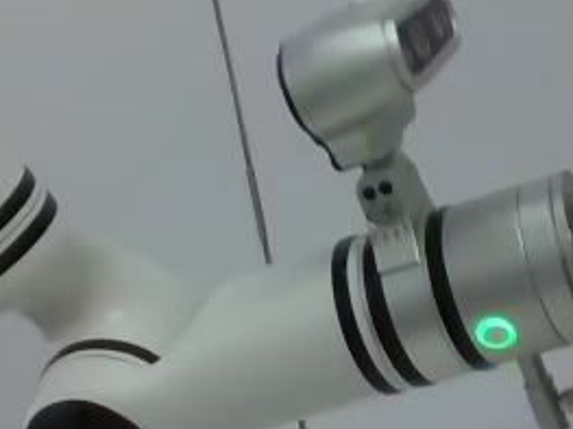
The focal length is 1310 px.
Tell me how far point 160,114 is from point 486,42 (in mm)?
220

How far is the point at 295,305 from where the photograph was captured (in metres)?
0.497

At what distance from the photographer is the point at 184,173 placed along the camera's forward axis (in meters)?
0.835

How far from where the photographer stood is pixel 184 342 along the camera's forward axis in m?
0.519

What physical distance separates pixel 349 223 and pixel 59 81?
202 mm

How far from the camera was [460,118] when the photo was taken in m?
0.863

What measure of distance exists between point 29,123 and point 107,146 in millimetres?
49

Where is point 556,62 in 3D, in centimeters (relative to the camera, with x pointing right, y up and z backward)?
(18.1, 10.2, -87.4)

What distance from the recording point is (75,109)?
0.824 m

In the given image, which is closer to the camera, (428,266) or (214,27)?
(428,266)

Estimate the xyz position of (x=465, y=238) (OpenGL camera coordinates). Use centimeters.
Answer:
(6.5, -0.9, -47.4)

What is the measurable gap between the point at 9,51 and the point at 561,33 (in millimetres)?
357

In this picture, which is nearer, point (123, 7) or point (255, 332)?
point (255, 332)

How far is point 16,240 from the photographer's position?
1.676 ft

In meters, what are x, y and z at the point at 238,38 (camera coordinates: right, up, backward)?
(-0.030, 0.112, -0.838)

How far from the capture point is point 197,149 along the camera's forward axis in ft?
2.743

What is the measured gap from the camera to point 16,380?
82.3 cm

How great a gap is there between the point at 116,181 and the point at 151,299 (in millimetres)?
301

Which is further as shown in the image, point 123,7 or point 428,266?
point 123,7

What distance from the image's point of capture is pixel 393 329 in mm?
479

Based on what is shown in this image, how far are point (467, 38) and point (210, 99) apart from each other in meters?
0.175
